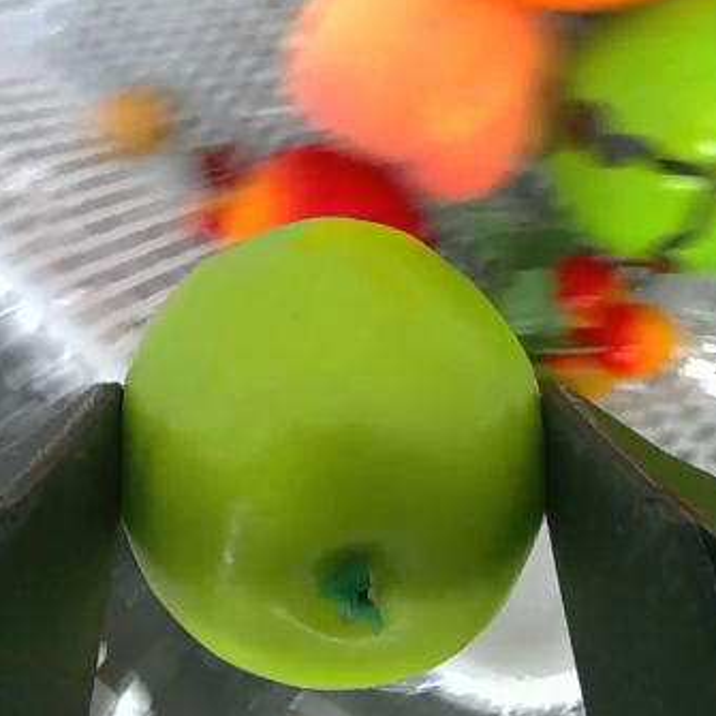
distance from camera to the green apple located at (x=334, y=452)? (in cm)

Estimated at 11.6 cm.

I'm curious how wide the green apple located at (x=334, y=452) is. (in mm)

Maybe 65 mm.

